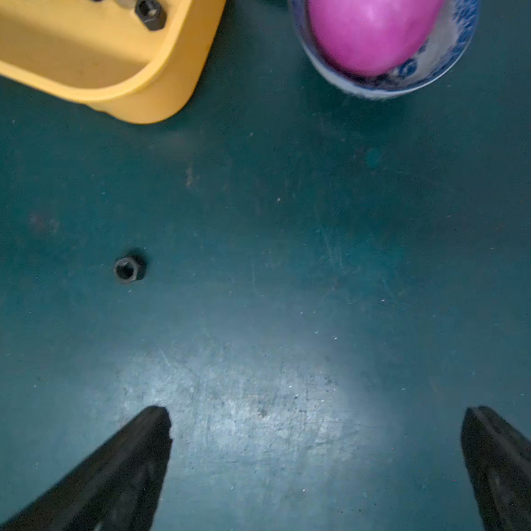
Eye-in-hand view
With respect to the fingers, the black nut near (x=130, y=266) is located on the left.
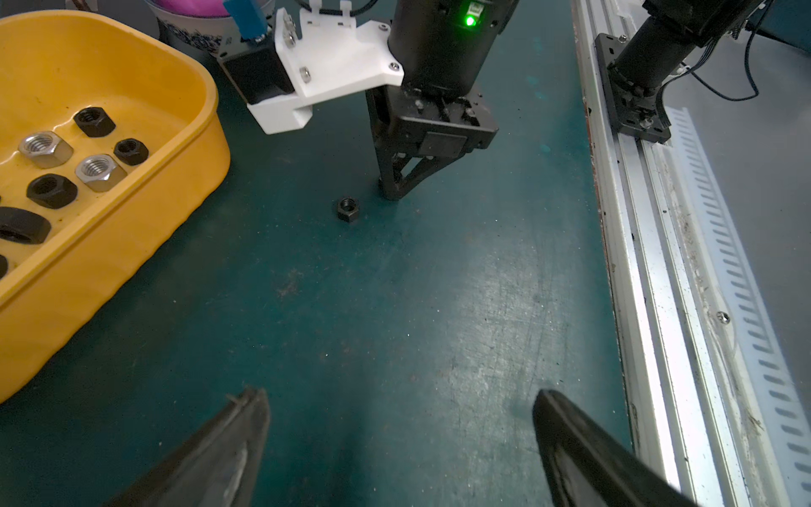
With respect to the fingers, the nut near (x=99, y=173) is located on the left.
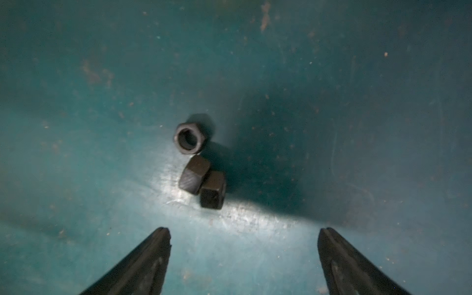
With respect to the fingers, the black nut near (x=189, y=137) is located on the left.
